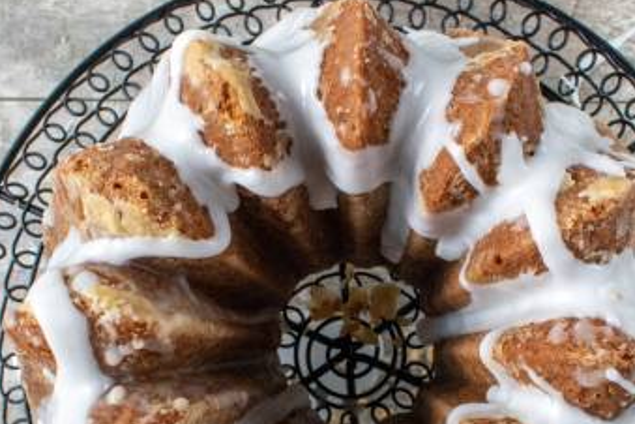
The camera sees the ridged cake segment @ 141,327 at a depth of 47.1 centimetres.
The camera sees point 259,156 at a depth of 47.8 centimetres.
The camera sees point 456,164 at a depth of 47.7 centimetres.
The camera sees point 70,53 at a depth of 63.6 centimetres.
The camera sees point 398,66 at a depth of 48.0 centimetres.
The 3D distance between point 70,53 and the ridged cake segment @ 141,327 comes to 21.5 centimetres.
